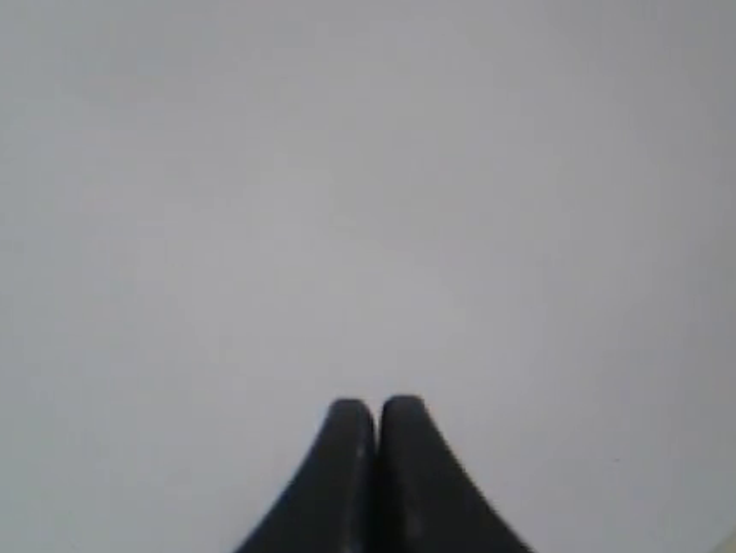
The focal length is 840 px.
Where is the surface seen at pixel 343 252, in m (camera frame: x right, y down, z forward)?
(-0.019, -0.019, 0.655)

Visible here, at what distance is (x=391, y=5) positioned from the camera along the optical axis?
61.9 cm

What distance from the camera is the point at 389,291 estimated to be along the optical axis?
2.152ft

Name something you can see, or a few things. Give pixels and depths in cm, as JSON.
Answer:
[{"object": "plain white wall", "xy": [351, 113], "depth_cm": 63.6}]

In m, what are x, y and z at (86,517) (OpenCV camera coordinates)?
(-0.230, 0.196, 0.710)

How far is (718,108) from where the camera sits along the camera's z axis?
0.61 m

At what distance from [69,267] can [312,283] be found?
194 mm

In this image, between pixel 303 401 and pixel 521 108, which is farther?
pixel 303 401

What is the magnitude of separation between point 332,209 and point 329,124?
0.07 meters

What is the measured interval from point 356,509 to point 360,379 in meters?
0.58

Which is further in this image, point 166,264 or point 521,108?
point 166,264

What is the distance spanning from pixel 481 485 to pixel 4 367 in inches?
15.53

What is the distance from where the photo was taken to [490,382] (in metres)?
0.66

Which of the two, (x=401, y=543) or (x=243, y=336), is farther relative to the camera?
(x=243, y=336)

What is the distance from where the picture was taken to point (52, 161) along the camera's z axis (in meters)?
0.66

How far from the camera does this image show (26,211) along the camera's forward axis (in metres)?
0.67

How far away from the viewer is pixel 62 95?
653 millimetres

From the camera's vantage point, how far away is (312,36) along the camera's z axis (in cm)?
62.8
